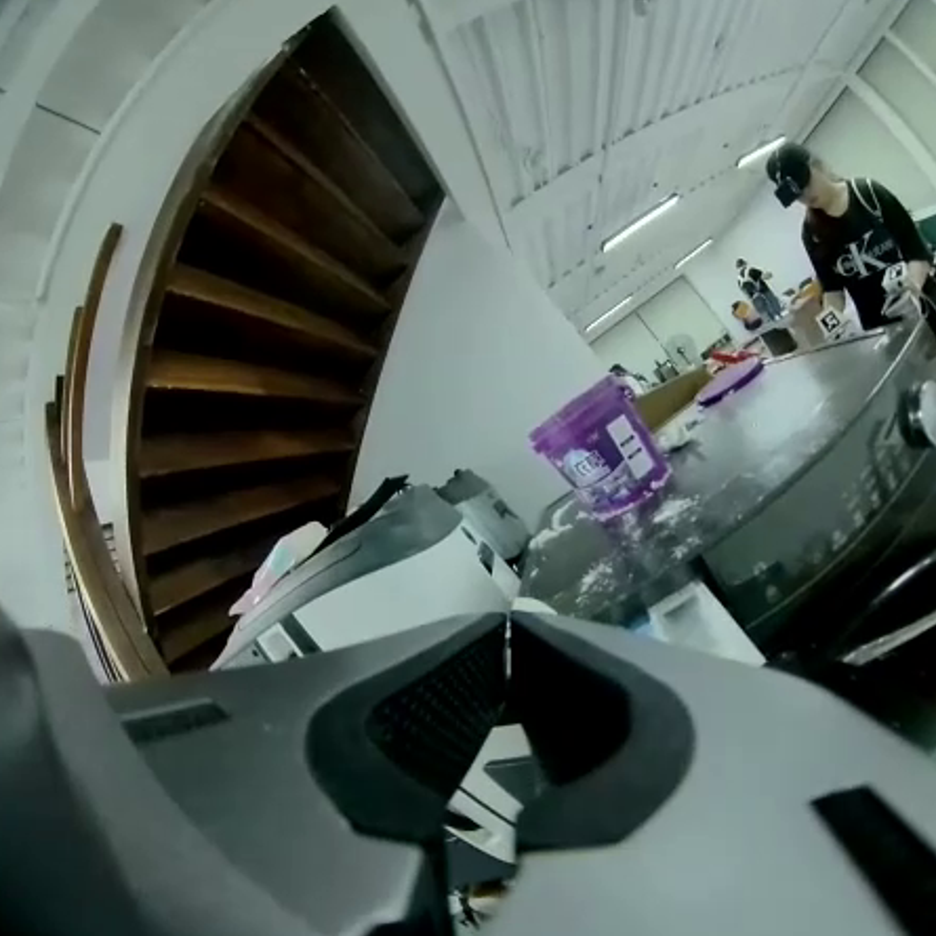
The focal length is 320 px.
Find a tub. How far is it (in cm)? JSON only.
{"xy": [606, 449], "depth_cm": 40.4}
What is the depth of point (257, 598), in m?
0.58
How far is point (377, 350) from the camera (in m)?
1.68
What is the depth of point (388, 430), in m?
1.75
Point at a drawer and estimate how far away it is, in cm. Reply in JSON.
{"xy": [707, 611], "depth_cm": 22.7}
